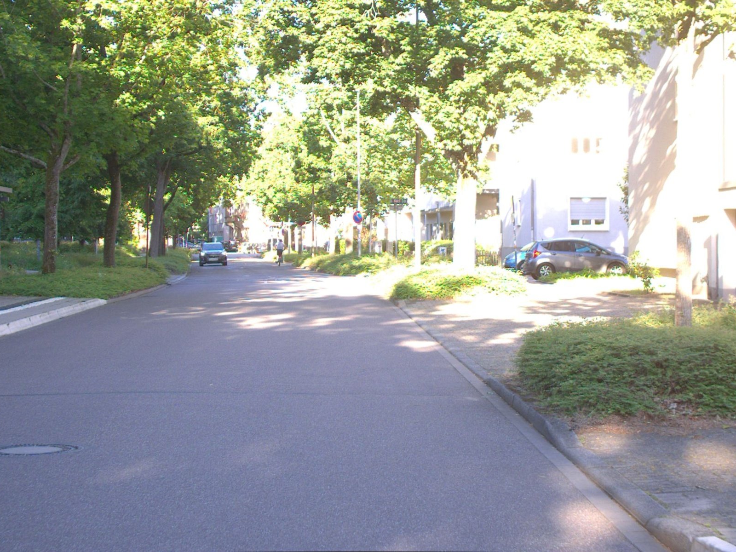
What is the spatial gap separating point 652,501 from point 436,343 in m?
13.9

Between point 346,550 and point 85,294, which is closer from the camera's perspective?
point 346,550

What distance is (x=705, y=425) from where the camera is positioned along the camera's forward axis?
1259cm

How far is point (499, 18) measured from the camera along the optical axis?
34939mm

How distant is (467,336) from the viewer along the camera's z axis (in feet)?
81.4

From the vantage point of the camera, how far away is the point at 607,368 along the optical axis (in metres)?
13.2

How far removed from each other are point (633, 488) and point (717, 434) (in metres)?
2.14

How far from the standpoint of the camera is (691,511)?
960 cm

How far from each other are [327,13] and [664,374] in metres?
26.1

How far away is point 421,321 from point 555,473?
1817 centimetres

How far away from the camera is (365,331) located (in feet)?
86.4

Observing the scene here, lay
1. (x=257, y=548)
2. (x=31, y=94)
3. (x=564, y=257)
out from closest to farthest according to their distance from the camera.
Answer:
(x=257, y=548) < (x=31, y=94) < (x=564, y=257)

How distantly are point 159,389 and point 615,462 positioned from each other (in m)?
6.33

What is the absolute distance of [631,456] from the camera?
38.5ft

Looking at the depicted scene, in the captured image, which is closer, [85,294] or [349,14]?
[349,14]

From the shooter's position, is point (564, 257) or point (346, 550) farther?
point (564, 257)

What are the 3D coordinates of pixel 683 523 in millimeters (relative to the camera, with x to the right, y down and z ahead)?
(1836, 1431, 9199)

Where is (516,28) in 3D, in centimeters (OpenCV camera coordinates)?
(324, -537, 3437)

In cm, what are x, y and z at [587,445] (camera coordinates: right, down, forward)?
(168, 128, 1209)

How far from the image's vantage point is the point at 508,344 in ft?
76.0

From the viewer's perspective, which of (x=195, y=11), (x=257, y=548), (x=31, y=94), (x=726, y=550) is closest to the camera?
(x=726, y=550)

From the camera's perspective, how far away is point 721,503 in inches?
382

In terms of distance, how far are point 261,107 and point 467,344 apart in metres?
56.2
